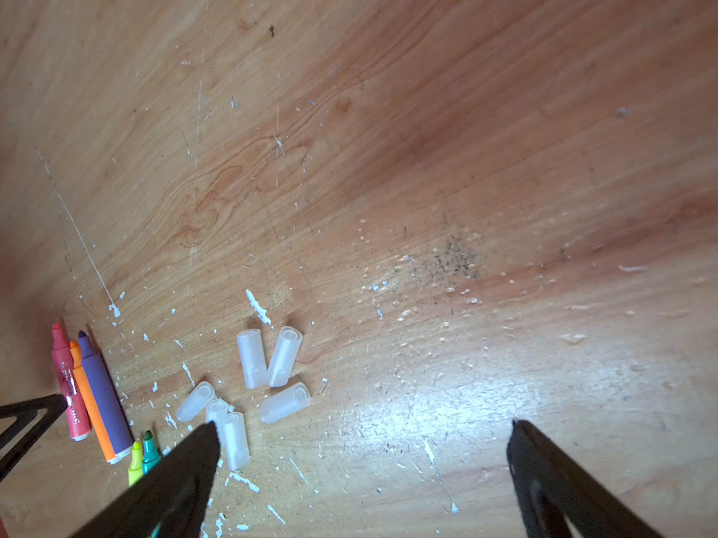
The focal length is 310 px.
Operator: Does the pink pen near (76, 413) lie left or right of the jaws?
Robot: left
Operator: would 0.2 meters of forward travel leave the gripper short of the pink pen near (76, 413)
Yes or no?
Robot: no
Operator: How far is the translucent plastic cap near (288, 344) from the end of the gripper fingers?
Robot: 0.114 meters
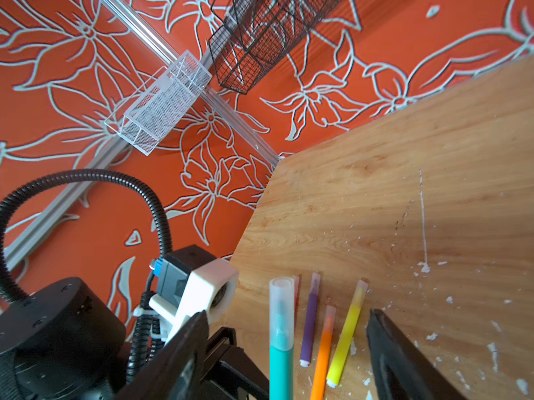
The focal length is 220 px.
Operator: Does the yellow pen near (343, 346) lie left or right of the jaws?
Robot: right
Operator: would 0.3 meters of forward travel leave the gripper short of the yellow pen near (343, 346)
Yes or no?
Robot: no
Operator: How far is the blue pen near (285, 384) from the end of the gripper fingers?
Robot: 0.102 meters
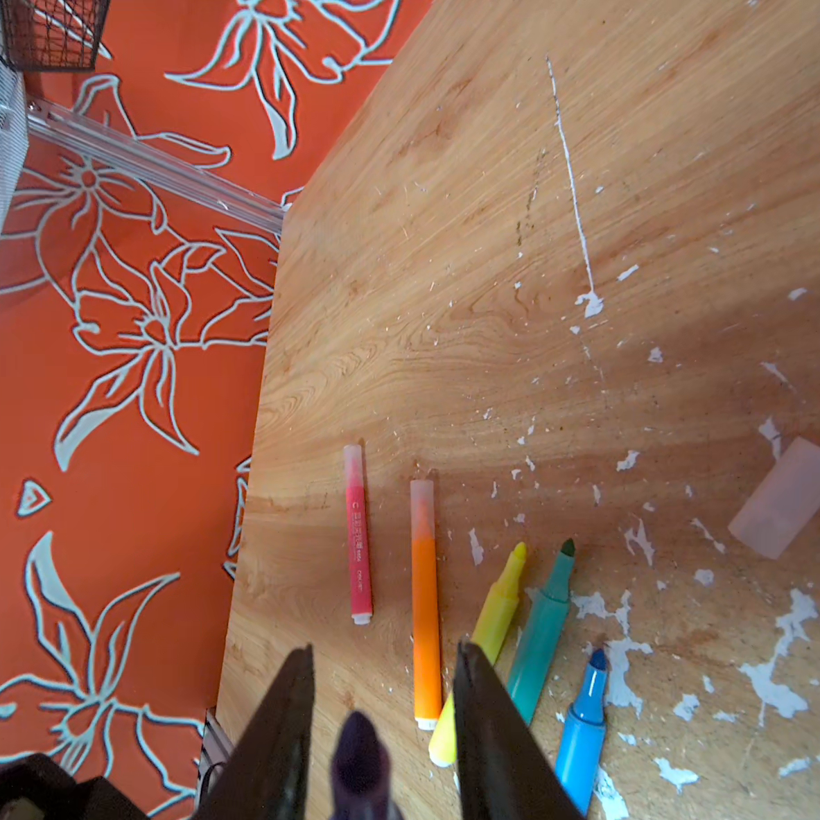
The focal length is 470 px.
Operator: Does the yellow pen near (504, 596) lie left or right of the jaws?
Robot: right
Operator: would 0.13 meters of forward travel leave the gripper short of the pink pen near (355, 495)
Yes or no?
Robot: yes
Operator: How far is the orange pen near (421, 489) from the end of the gripper fingers?
Robot: 0.216 meters
